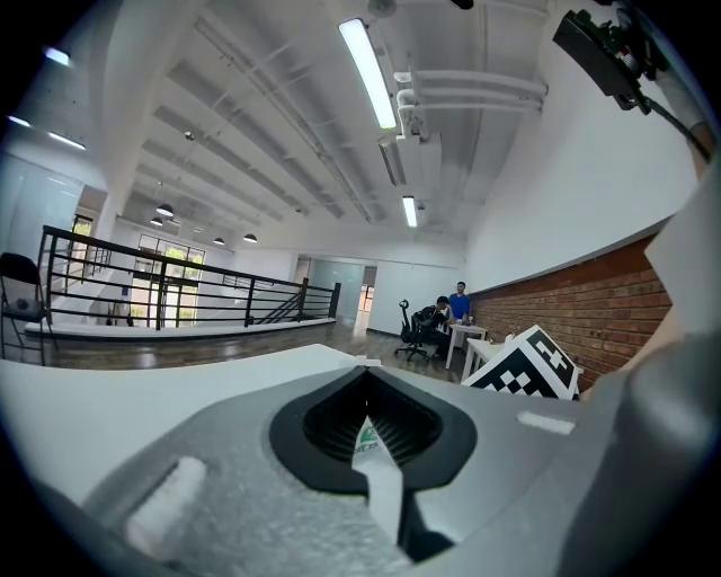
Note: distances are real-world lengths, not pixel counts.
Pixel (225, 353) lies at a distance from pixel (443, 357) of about 12 ft.
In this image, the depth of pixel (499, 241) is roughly 7 ft.
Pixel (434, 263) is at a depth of 14 ft.
